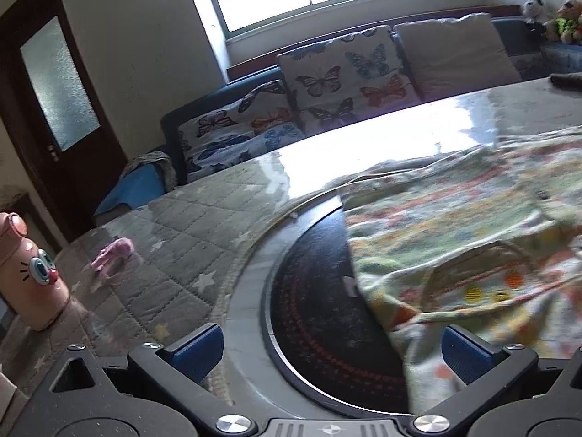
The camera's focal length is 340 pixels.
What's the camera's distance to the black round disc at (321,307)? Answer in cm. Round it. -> 23 cm.
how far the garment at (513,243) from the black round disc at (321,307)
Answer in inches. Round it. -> 5 in.
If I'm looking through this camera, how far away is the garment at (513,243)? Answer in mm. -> 204 mm.
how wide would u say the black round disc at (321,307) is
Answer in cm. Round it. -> 6 cm.
